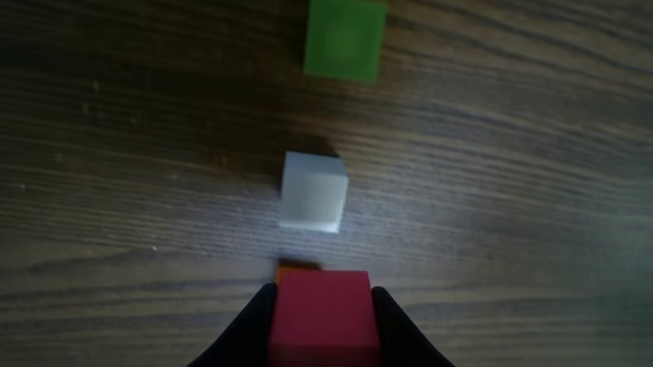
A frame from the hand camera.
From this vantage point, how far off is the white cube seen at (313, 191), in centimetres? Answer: Approximately 13.5 centimetres
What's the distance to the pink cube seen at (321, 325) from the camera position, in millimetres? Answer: Approximately 79 millimetres
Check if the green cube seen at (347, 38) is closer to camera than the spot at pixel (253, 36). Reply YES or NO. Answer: YES
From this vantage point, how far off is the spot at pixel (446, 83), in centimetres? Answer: Approximately 14.7 centimetres
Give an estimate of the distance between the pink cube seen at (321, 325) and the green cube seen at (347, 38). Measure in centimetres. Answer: Approximately 9.3 centimetres
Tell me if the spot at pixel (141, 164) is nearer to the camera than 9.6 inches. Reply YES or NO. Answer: YES
